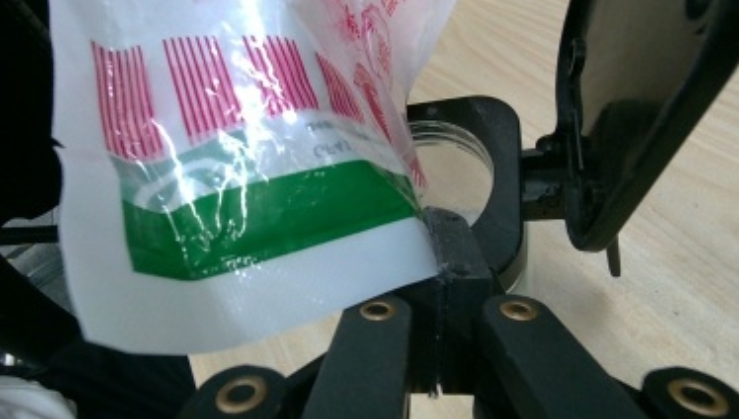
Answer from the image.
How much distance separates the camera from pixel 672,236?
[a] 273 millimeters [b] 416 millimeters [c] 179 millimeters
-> c
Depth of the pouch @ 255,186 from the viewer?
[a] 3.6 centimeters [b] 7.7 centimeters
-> b
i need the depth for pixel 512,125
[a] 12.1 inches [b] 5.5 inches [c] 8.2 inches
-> b
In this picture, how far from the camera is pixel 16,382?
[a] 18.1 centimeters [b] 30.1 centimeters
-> b
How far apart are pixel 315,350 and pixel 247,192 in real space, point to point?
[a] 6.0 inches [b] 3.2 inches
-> a
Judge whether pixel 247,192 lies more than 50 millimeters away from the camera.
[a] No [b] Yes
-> b
